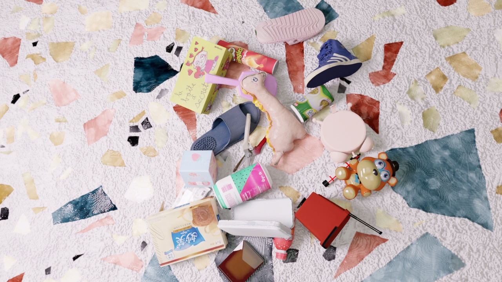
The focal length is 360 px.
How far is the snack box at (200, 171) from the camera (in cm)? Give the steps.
Edge pixels: (178, 170), (217, 169)
True span parallel to the image plane ~ 11.8 cm
Span in the image = sqrt((217 - 178)**2 + (170 - 169)**2) = 39 px
Depth = focal length * true span / span in the image = 360 * 11.8 / 39 = 108.9 cm
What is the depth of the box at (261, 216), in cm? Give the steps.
Edge pixels: (219, 221), (293, 226)
True span parallel to the image plane ~ 20.8 cm
Span in the image = sqrt((293 - 219)**2 + (226 - 221)**2) = 74 px
Depth = focal length * true span / span in the image = 360 * 20.8 / 74 = 101.2 cm
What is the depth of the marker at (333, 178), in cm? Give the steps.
Edge pixels: (323, 185), (360, 153)
True span parallel to the image plane ~ 14.7 cm
Span in the image = sqrt((360 - 323)**2 + (185 - 153)**2) = 49 px
Depth = focal length * true span / span in the image = 360 * 14.7 / 49 = 108.0 cm
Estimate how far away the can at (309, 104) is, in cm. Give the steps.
Edge pixels: (295, 115), (329, 91)
True span parallel to the image plane ~ 12.6 cm
Span in the image = sqrt((329 - 295)**2 + (115 - 91)**2) = 42 px
Depth = focal length * true span / span in the image = 360 * 12.6 / 42 = 108.0 cm
